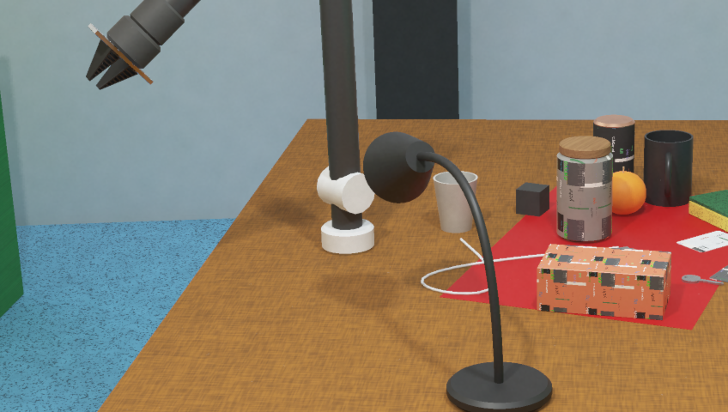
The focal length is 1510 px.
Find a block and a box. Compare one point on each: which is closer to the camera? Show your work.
Block: pixel (532, 199), depth ~ 236.2 cm
Box: pixel (604, 281), depth ~ 195.9 cm
Depths: 195.9 < 236.2
Closer to the camera: box
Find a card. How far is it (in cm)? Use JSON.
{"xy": [706, 241], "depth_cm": 222.6}
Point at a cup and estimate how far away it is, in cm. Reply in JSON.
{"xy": [453, 202], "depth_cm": 228.6}
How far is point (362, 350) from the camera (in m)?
1.899
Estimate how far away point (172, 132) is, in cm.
466.8
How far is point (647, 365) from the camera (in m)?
1.825
